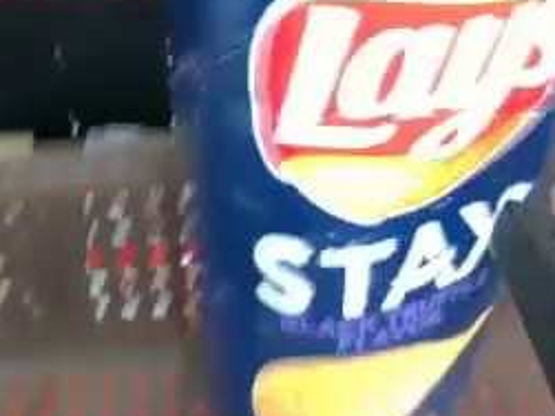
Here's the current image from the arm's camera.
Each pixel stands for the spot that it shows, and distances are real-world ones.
Estimate the distance that separates point (16, 215) and point (129, 275). A rough figure will do.
Answer:
0.04 m
how far away is point (127, 388) from the camera in this shot
A rough figure will do.
Answer:
0.27 m
what is distance of point (180, 346) to the camera
A rough figure will do.
Answer:
0.27 m
need distance point (175, 260) to point (180, 346)
A rough figure will do.
Answer:
0.04 m
From this vantage point, how far off is point (127, 348)? A rough figure will do.
Answer:
0.27 m
Camera distance of point (16, 215)? A rough figure will do.
Answer:
0.24 m
Is point (175, 260) more distant from the camera than 0.1 m? Write 1 for yes and 0 for no.
Answer:
1
distance from camera to point (151, 412)? A rough figure will do.
Answer:
0.26 m
